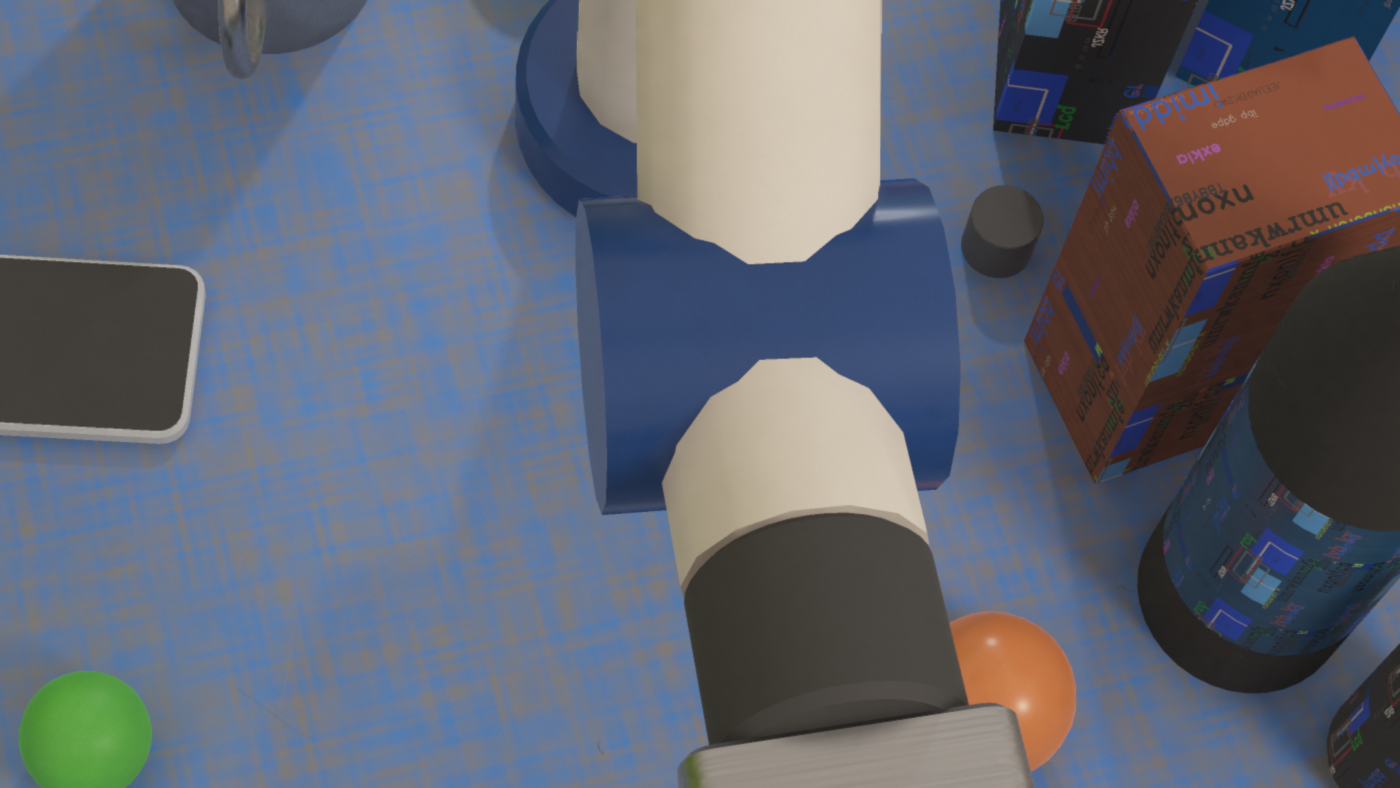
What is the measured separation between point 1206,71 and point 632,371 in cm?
44.3

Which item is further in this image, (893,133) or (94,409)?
(893,133)

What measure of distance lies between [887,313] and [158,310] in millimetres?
379

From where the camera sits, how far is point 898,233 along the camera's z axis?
0.645m

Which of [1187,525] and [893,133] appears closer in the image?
[1187,525]

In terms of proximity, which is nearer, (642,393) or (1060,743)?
(642,393)

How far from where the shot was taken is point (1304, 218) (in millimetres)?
796

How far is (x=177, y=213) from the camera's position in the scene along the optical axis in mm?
954

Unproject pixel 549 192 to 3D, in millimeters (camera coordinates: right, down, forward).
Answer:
(-57, -76, 962)

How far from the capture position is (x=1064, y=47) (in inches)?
36.97

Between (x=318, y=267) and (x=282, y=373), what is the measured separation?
45 mm

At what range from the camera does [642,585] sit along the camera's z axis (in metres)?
0.903

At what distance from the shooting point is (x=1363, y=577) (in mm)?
802

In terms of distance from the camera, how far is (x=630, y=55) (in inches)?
35.12

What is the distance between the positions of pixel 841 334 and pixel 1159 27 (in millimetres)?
336

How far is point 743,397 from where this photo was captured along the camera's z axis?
2.065ft

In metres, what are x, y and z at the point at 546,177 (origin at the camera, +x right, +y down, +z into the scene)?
(-0.057, -0.081, 0.955)
